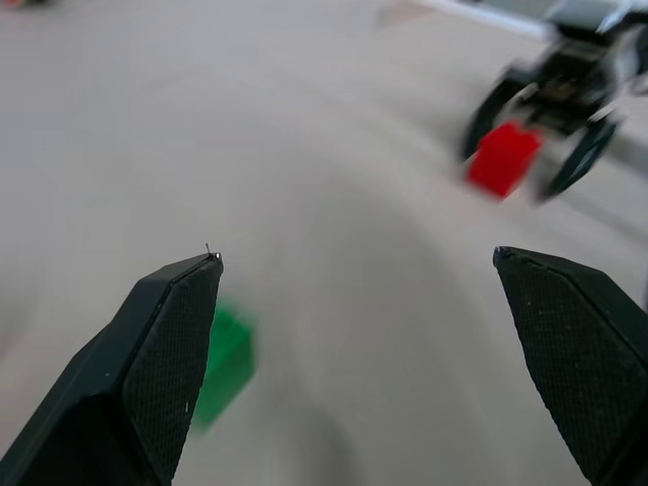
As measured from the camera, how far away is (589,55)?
0.931 feet

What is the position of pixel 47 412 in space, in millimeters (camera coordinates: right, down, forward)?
(-38, 23, 54)

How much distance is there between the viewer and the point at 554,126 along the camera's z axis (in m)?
0.32

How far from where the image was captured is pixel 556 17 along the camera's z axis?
0.30 metres

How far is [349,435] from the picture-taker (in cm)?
16.0

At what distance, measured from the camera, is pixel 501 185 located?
10.96 inches

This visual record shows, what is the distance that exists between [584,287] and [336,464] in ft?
0.39

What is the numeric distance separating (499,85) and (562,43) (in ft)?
0.17

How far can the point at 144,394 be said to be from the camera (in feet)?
0.20

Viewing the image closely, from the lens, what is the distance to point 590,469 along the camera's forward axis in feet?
0.22

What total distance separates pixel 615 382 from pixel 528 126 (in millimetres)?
322

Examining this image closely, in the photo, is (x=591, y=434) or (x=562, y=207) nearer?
(x=591, y=434)

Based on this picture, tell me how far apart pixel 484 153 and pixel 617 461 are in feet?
0.80

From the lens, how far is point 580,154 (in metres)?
0.28

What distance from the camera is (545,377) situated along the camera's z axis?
7.9 centimetres

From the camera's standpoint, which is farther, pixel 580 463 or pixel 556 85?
pixel 556 85

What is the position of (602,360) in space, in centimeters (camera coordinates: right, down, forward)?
(4.5, 1.9, 6.4)

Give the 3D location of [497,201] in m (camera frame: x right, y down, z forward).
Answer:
(0.130, -0.032, 0.297)

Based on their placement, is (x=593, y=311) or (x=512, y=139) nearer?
(x=593, y=311)
